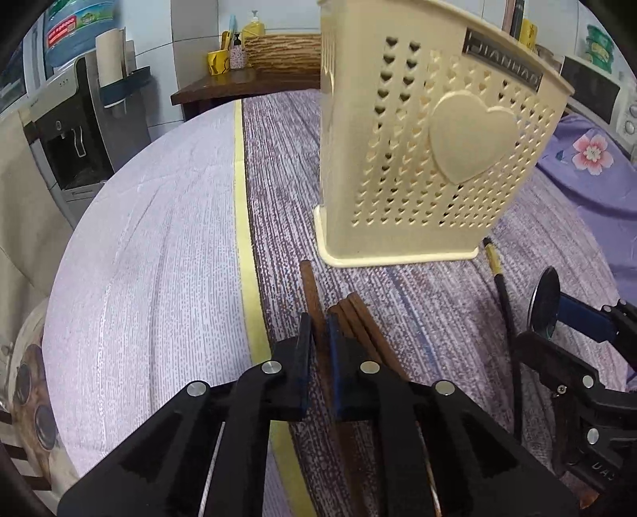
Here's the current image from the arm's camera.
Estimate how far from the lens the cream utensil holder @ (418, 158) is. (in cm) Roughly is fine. 10
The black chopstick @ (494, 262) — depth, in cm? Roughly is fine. 16
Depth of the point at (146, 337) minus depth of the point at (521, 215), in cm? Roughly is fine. -10
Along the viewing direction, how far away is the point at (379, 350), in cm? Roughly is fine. 12
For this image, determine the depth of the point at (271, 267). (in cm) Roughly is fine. 15
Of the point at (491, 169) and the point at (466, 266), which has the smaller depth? point at (491, 169)
